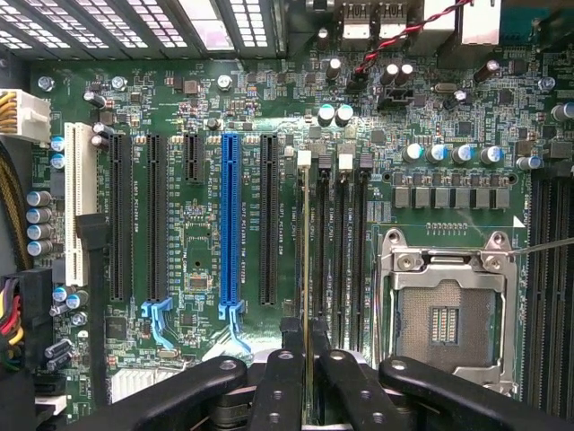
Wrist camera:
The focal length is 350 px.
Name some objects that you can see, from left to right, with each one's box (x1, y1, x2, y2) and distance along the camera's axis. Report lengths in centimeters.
- silver cylindrical capacitor: [26, 207, 52, 224], 19.3 cm
- silver cylindrical capacitor: [26, 190, 52, 207], 19.2 cm
- silver cylindrical capacitor: [27, 240, 53, 257], 19.3 cm
- silver cylindrical capacitor: [27, 224, 54, 241], 19.3 cm
- silver cylindrical capacitor: [45, 339, 72, 359], 19.7 cm
- white expansion slot: [65, 123, 97, 286], 18.2 cm
- silver cylindrical capacitor: [65, 290, 89, 310], 19.3 cm
- silver cylindrical capacitor: [83, 91, 107, 110], 19.0 cm
- black expansion slot: [109, 134, 133, 302], 18.8 cm
- black expansion slot: [146, 135, 168, 302], 18.9 cm
- black expansion slot: [184, 134, 204, 184], 18.5 cm
- black expansion slot: [259, 134, 279, 305], 18.9 cm
- silver cylindrical capacitor: [317, 104, 335, 128], 18.4 cm
- silver cylindrical capacitor: [379, 64, 399, 85], 17.8 cm
- silver cylindrical capacitor: [402, 144, 423, 163], 18.4 cm
- silver cylindrical capacitor: [452, 145, 472, 164], 18.1 cm
- silver cylindrical capacitor: [474, 59, 500, 84], 17.5 cm
- silver cylindrical capacitor: [480, 145, 502, 164], 18.1 cm
- silver cylindrical capacitor: [517, 156, 542, 171], 18.1 cm
- silver cylindrical capacitor: [552, 102, 574, 122], 18.2 cm

